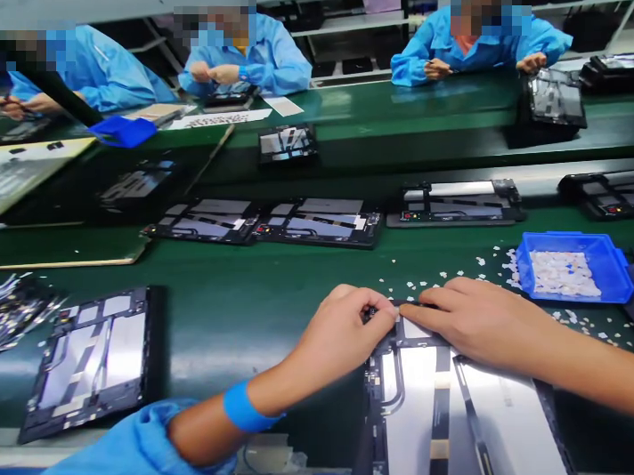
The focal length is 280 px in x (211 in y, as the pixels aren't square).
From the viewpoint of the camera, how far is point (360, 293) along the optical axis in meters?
0.297

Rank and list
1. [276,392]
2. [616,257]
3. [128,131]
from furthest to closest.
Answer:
[128,131]
[616,257]
[276,392]

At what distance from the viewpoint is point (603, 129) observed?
57.8 cm

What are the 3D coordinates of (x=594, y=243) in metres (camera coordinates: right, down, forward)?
(0.432, 0.011, 0.356)

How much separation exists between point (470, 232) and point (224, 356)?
49.5cm

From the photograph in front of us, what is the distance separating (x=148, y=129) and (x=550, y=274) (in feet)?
3.969

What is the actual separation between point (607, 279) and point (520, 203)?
0.796ft

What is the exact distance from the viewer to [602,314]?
12.55 inches

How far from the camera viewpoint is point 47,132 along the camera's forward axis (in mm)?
1349

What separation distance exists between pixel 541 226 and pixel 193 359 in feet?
2.176

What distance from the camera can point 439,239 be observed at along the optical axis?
1.617ft

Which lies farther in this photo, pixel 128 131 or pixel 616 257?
pixel 128 131

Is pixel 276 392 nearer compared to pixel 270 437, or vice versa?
pixel 276 392

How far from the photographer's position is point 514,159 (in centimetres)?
60.9

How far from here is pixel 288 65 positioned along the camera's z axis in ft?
3.671

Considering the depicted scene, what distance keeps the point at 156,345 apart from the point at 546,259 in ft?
2.145

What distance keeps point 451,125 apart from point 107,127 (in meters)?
1.022

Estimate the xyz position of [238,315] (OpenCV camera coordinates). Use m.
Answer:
(-0.121, 0.172, 0.496)

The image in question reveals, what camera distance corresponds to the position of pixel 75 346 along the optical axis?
527mm

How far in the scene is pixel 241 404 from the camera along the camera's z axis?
0.242 m

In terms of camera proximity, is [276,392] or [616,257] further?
[616,257]

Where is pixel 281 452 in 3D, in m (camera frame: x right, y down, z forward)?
(-0.041, 0.345, 0.337)

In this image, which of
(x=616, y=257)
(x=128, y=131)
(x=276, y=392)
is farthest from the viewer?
(x=128, y=131)
